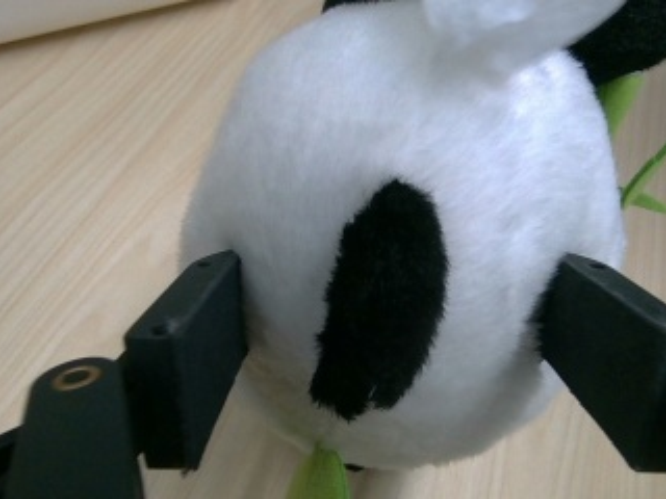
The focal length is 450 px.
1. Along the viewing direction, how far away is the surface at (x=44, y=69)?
Around 10.0 in.
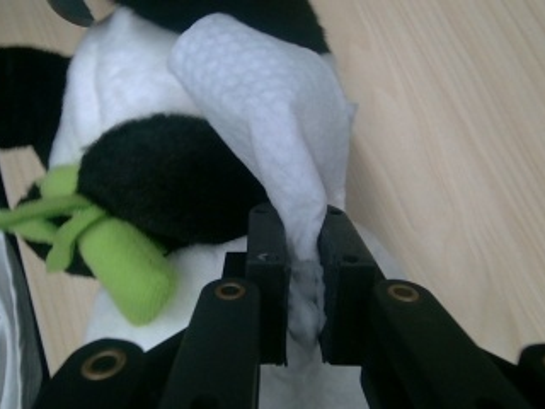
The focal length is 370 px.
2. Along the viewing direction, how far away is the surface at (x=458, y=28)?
Around 10.0 in.
